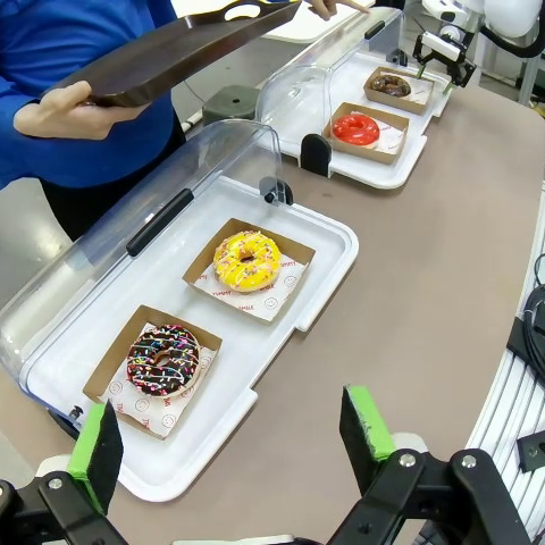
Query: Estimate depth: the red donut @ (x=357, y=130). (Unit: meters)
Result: 0.683
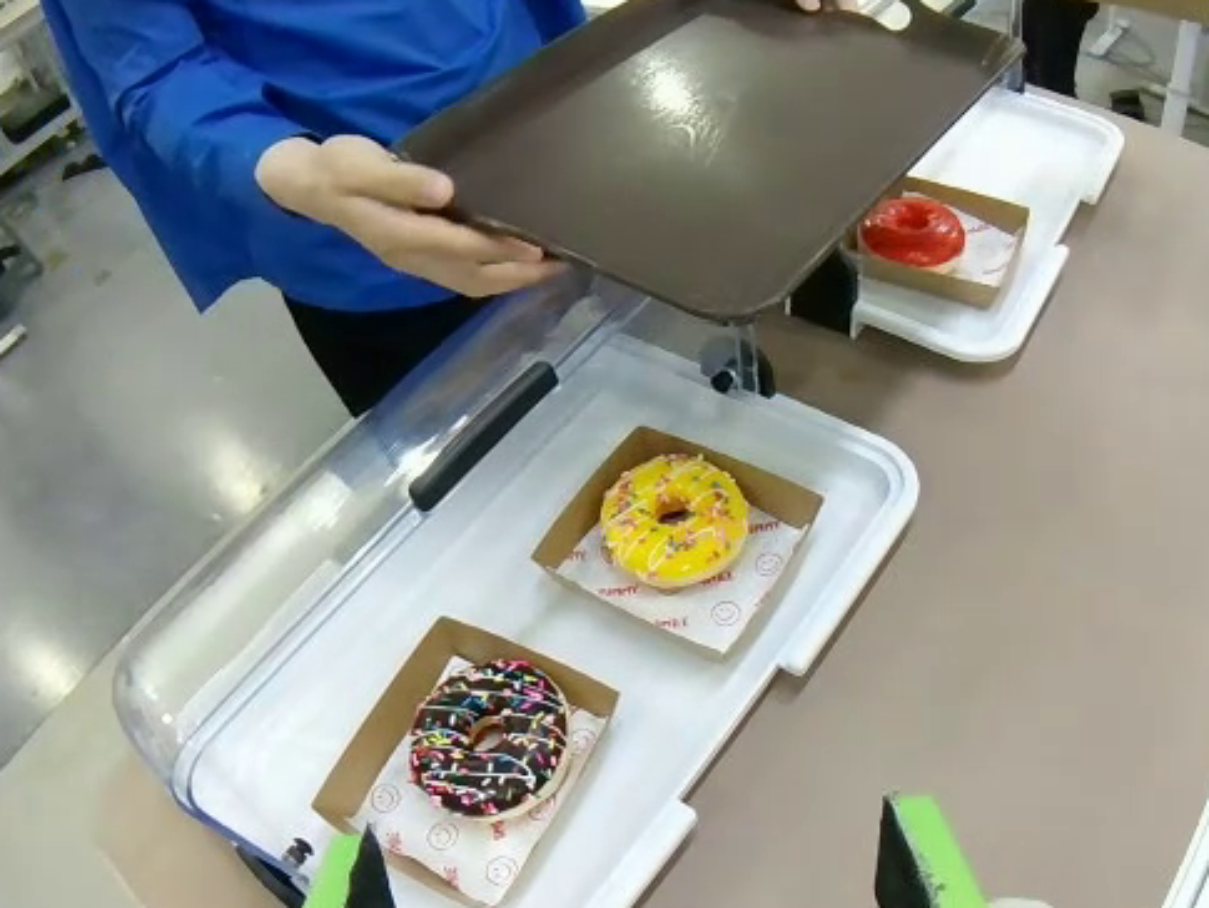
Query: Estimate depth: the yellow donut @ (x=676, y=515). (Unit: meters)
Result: 0.575
